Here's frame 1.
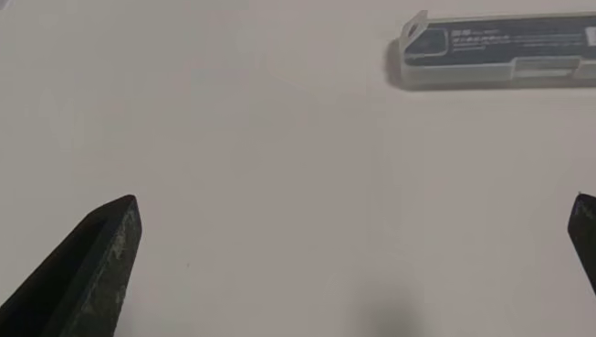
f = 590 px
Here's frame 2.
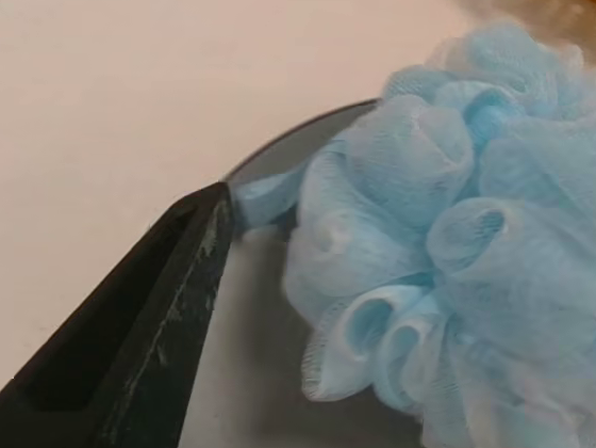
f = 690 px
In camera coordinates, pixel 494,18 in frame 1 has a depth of 0.273 m.
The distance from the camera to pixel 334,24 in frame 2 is 0.353 m.
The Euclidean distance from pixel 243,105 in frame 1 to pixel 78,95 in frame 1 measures 0.093 m.
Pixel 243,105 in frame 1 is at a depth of 0.288 m.
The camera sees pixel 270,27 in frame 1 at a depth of 0.324 m.
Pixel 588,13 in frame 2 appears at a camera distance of 0.331 m.
